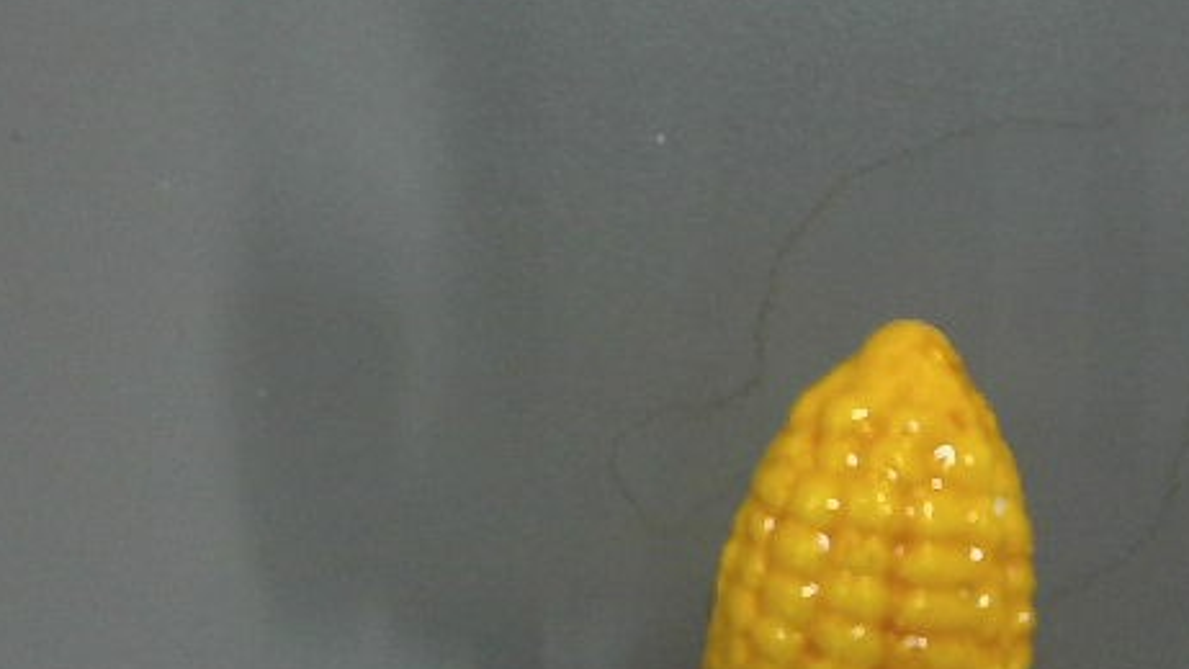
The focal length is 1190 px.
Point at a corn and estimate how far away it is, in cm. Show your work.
Location: (868, 647)
Endpoints: (722, 562), (1032, 613)
Span in the image = √((1032 - 722)² + (613 - 562)²) = 314 px
Actual span ≈ 3.6 cm
Distance from the camera = focal length · actual span / span in the image = 1190 · 3.6 / 314 = 13.6 cm
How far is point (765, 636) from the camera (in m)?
0.133
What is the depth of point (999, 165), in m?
0.167
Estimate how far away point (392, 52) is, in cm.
16.8
